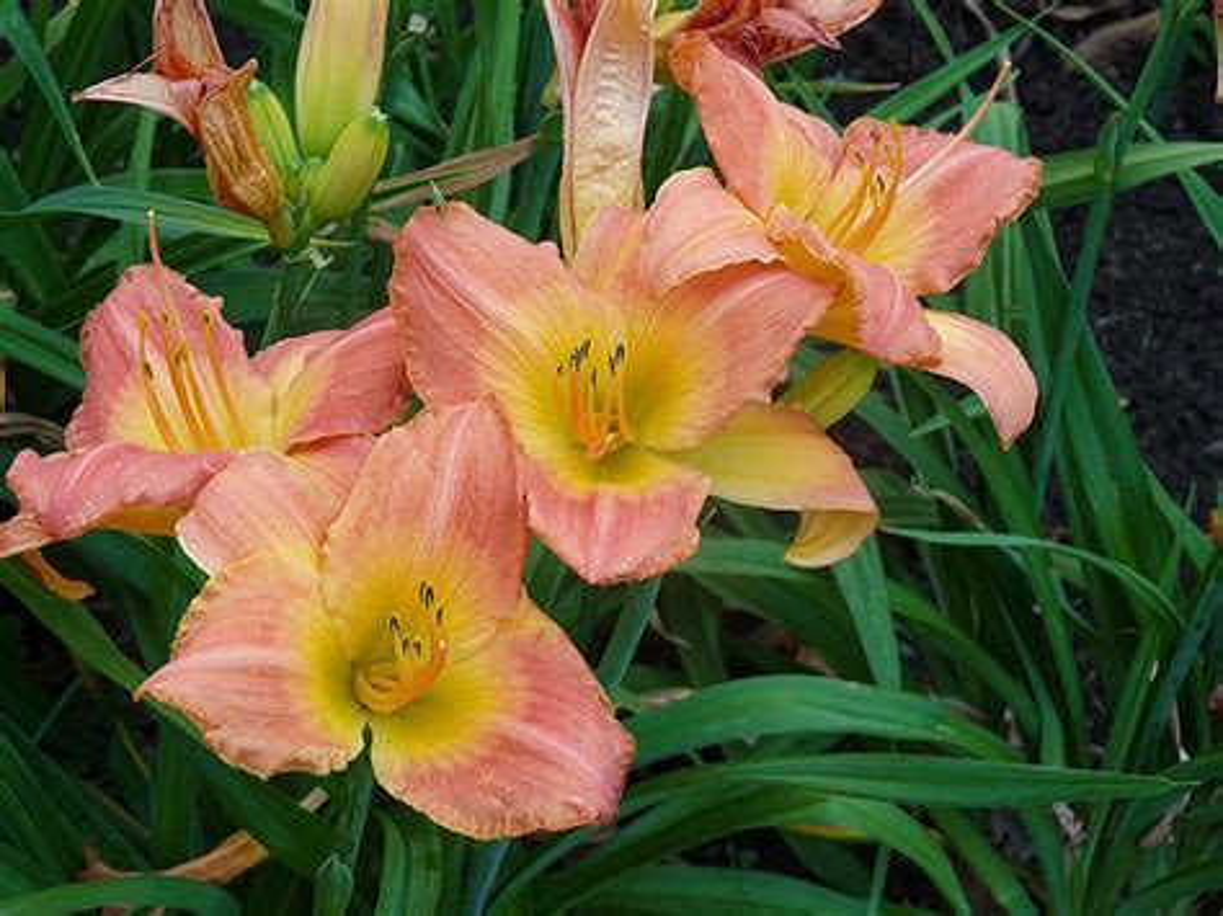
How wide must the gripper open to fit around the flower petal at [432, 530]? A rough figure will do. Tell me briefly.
It measures about 4 cm.
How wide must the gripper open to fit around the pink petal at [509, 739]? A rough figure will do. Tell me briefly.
It measures about 5 cm.
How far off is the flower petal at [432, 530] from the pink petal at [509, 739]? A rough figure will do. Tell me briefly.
I'd say 5 cm.
